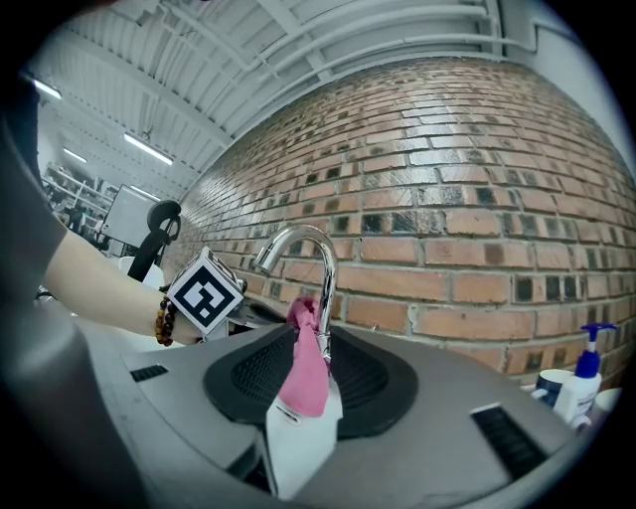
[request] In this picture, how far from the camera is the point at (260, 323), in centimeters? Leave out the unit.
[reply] 18.4
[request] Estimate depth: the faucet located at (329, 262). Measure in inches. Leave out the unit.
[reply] 9.4
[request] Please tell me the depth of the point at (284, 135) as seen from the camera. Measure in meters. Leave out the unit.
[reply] 0.711
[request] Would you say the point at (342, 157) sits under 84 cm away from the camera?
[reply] Yes
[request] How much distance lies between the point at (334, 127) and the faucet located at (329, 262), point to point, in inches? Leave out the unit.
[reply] 23.3
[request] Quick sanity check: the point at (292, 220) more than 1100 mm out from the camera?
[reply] No
